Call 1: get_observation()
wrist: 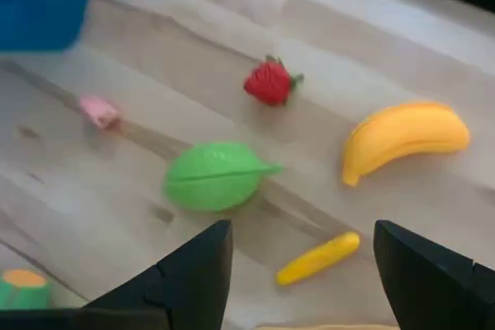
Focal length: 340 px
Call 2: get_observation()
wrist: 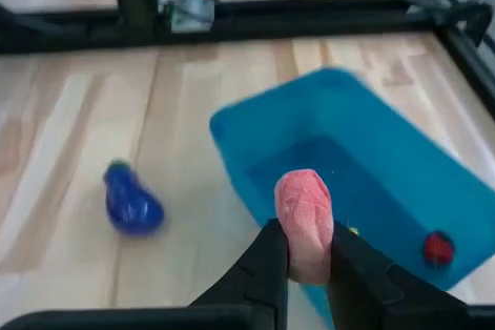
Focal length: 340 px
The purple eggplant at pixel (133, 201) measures 3.2cm across.
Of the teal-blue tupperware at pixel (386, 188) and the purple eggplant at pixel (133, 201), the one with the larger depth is the teal-blue tupperware.
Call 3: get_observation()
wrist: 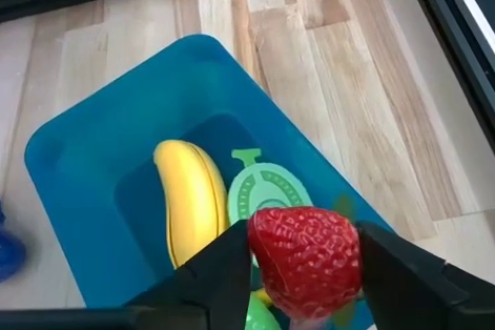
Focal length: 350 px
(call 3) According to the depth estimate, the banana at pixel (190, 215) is 19.9cm from the camera.
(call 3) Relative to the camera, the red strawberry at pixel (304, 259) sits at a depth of 9.2cm.
